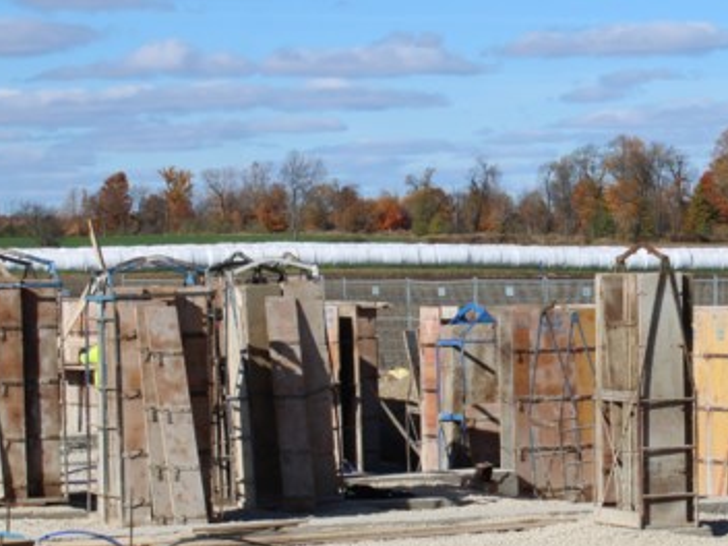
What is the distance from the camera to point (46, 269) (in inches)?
929

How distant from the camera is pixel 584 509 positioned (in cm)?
2005

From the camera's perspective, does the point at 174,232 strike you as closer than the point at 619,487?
No

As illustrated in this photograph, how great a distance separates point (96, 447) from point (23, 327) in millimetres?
3444

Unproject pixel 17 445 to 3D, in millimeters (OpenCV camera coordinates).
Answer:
(-3564, 1798, 21568)

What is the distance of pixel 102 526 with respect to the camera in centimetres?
1983

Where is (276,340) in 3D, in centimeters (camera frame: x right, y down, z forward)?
(-87, 67, 2059)

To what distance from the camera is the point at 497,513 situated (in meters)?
19.9

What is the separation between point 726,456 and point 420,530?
4.24 meters

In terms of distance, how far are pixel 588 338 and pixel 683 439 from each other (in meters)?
4.07

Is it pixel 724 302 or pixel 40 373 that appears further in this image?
pixel 724 302

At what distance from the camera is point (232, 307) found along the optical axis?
20654 mm

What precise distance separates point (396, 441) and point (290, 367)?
23.2 ft

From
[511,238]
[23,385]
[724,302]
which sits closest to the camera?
[23,385]

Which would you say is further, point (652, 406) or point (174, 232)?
point (174, 232)

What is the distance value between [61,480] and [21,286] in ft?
6.86

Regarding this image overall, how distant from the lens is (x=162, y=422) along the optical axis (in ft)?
63.6

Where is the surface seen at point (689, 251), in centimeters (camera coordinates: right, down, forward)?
(994, -71, 6203)

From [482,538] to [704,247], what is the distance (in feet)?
167

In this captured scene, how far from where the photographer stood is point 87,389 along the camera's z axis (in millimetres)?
25420

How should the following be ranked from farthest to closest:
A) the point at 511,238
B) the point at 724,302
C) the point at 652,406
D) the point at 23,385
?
1. the point at 511,238
2. the point at 724,302
3. the point at 23,385
4. the point at 652,406

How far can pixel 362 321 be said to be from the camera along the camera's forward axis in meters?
26.7

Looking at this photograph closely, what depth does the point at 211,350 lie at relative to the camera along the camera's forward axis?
65.0 ft
